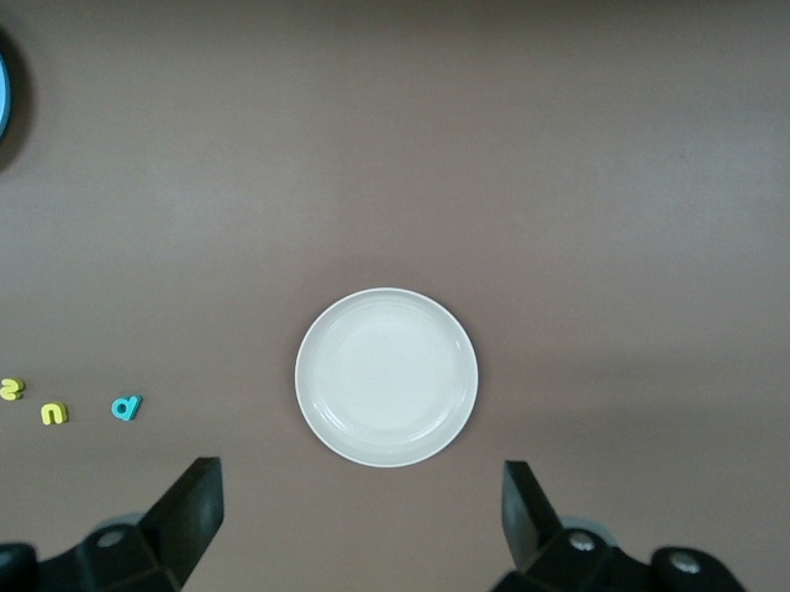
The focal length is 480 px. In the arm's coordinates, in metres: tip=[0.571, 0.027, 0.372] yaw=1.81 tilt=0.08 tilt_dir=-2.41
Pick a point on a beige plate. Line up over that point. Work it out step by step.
Beige plate: pixel (386, 376)
Where the gripper would land: (397, 335)
Offset right in the picture: about -0.012 m
Offset up in the picture: about -0.046 m
Picture right, in the arm's axes = (cos(yaw), sin(yaw)) = (cos(1.81), sin(1.81)) = (-0.237, 0.972)
Picture up, in the arm's axes = (-sin(yaw), cos(yaw)) = (-0.972, -0.237)
Move = offset right * picture right + offset up * picture up = -0.012 * (-0.237, 0.972) + (-0.046) * (-0.972, -0.237) = (0.048, -0.001) m
Goal = tip + move = (0.571, 0.027) + (0.048, -0.001) = (0.619, 0.026) m
Distance to move = sqrt(0.048^2 + (-0.001)^2) = 0.048 m
Lined up before the move (within 0.02 m)? 0.048 >= 0.02, so no
